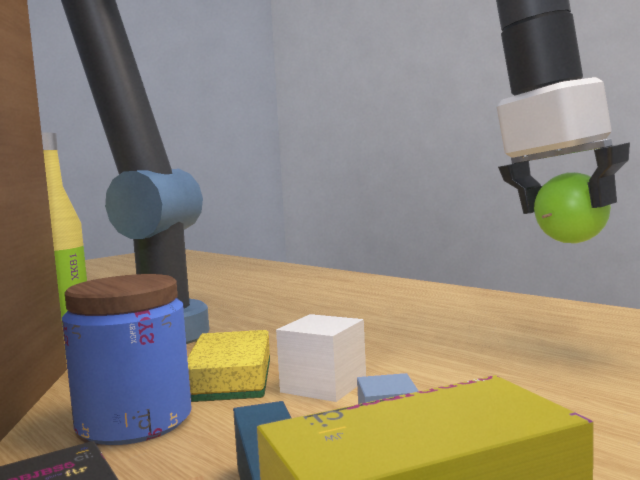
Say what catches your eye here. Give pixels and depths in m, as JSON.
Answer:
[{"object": "sponge", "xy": [229, 366], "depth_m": 0.498}]

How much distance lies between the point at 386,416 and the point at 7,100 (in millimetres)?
409

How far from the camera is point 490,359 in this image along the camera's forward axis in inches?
22.31

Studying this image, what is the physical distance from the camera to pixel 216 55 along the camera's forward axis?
3668mm

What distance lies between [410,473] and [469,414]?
5.5cm

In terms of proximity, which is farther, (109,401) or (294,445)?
(109,401)

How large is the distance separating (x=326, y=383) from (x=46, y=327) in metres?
0.26

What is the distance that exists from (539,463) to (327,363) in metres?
0.25

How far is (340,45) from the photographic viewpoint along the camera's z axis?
3.36 meters

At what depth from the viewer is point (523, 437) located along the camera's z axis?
0.809 ft

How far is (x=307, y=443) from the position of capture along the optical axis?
251 mm

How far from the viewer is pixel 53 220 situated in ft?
2.00

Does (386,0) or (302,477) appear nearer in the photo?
(302,477)

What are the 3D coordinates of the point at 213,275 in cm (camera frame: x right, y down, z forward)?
(-18.8, 6.3, 108.7)

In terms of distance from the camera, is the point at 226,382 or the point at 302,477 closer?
the point at 302,477

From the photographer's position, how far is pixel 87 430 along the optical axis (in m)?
0.43

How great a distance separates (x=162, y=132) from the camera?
3507 millimetres

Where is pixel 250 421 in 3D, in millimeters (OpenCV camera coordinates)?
(-40, 106, 359)
